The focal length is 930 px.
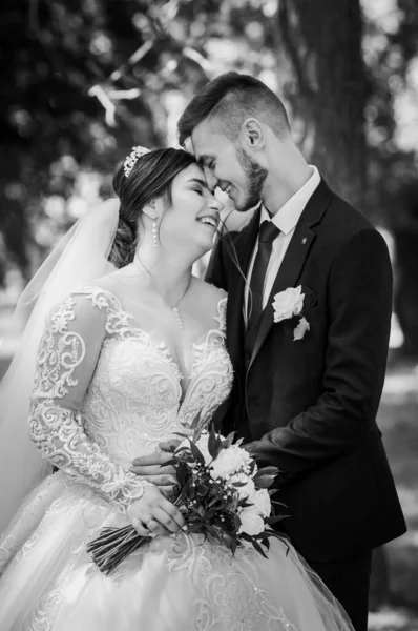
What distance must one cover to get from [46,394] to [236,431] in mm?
855

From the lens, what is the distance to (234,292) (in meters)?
4.11

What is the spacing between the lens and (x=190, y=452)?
11.0ft

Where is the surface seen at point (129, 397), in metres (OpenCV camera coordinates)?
(-0.31, 0.32, 3.70)

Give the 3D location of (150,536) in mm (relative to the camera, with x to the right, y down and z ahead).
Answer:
(-214, 811, 3422)

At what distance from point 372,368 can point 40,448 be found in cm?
133

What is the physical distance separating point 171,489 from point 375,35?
10.7m

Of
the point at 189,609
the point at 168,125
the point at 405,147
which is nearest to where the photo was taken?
the point at 189,609

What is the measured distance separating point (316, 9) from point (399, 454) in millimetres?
7612

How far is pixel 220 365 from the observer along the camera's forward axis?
392cm

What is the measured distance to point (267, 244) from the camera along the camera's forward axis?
4.00m

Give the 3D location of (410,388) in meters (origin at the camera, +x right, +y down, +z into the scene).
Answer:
(3.57, 1.29, 16.55)

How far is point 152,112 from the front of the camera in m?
9.97

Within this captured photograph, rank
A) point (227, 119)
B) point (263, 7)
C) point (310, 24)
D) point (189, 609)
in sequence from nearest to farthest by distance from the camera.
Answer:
point (189, 609), point (227, 119), point (310, 24), point (263, 7)

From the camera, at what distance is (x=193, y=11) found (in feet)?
31.0

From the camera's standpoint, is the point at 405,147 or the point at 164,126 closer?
the point at 164,126

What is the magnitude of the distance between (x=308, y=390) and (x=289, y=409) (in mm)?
108

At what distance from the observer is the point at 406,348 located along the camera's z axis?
2036 cm

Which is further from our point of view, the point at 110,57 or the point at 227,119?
the point at 110,57

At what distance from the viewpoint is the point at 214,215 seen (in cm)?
392

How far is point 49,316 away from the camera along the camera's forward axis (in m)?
3.70

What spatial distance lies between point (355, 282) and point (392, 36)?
32.9ft

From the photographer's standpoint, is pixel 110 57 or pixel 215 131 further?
pixel 110 57
